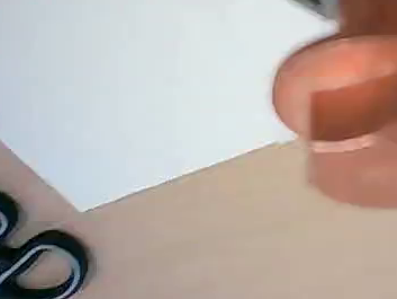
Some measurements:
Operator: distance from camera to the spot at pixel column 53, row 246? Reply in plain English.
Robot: The camera is 33.0 centimeters from the spot at pixel column 53, row 246.
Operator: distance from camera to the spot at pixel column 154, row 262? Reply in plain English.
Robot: The camera is 33.3 centimeters from the spot at pixel column 154, row 262.
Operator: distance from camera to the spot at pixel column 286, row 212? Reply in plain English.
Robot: The camera is 34.7 centimeters from the spot at pixel column 286, row 212.
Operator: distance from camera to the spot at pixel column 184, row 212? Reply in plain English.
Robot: The camera is 34.6 centimeters from the spot at pixel column 184, row 212.
